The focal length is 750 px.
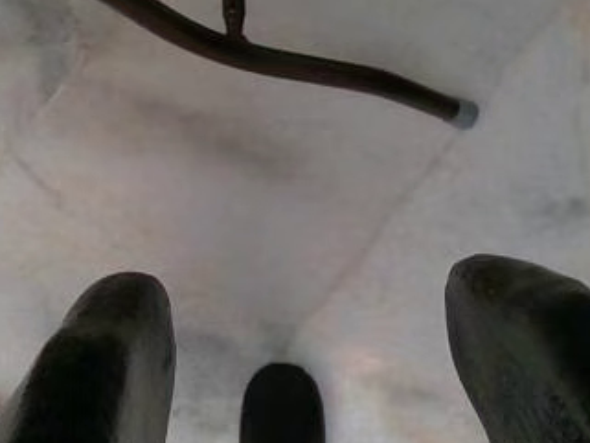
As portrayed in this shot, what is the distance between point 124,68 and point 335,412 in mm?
375

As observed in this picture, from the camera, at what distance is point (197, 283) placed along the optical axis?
26.56 inches

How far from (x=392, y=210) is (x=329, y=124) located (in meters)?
0.099

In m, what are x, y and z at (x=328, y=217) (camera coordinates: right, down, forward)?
(0.029, -0.003, 0.684)

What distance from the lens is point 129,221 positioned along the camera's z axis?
0.683 meters

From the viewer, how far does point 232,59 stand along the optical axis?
1.816 ft

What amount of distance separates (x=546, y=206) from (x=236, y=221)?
0.918 feet

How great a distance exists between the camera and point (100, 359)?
0.230ft

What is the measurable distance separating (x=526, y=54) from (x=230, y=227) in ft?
1.048

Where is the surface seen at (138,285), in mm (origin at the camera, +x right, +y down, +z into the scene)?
(-20, 8, 93)

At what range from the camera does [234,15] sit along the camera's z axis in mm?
569

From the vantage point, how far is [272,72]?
573 mm

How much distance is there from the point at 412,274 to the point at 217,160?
0.674 feet

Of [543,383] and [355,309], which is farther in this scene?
[355,309]

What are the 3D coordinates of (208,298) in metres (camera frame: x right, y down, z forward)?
(-0.079, 0.070, 0.673)

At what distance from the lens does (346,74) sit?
596 millimetres

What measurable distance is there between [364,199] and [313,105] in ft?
0.330

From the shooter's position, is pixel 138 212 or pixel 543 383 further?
pixel 138 212

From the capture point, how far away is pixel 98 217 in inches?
26.92

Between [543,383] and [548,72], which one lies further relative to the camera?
[548,72]

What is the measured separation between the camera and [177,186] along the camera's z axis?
688mm
